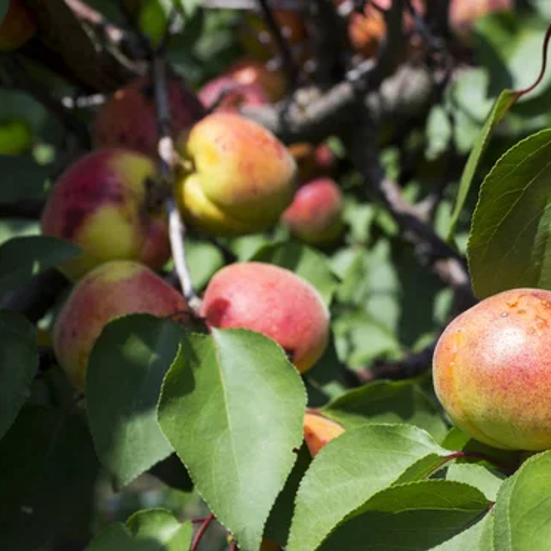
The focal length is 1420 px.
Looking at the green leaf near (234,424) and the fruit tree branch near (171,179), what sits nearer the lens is the green leaf.
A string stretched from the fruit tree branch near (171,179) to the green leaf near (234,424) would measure 5 in.
